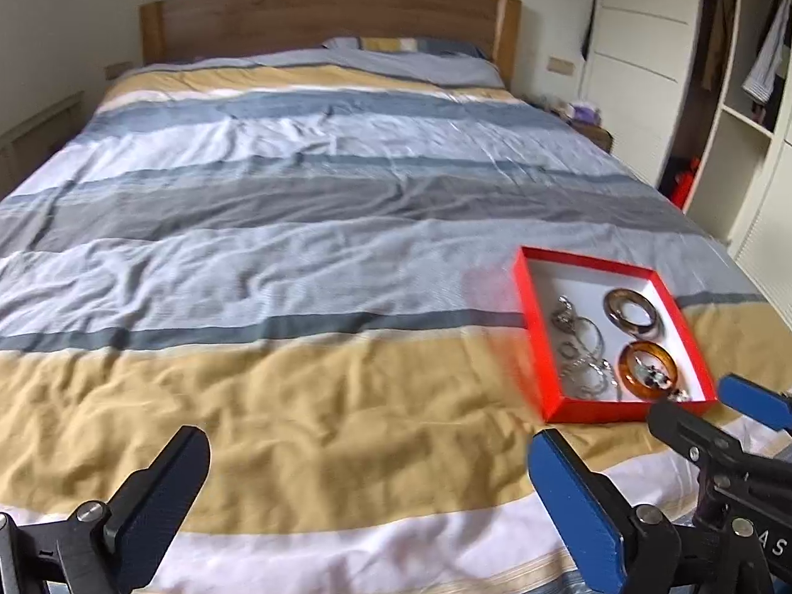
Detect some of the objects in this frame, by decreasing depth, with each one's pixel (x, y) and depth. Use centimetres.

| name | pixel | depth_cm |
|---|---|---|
| wooden nightstand | [599, 136] | 156.4 |
| striped pillow | [443, 47] | 145.0 |
| red box | [542, 276] | 43.1 |
| brown bangle | [614, 301] | 40.4 |
| brown bangle | [628, 355] | 34.4 |

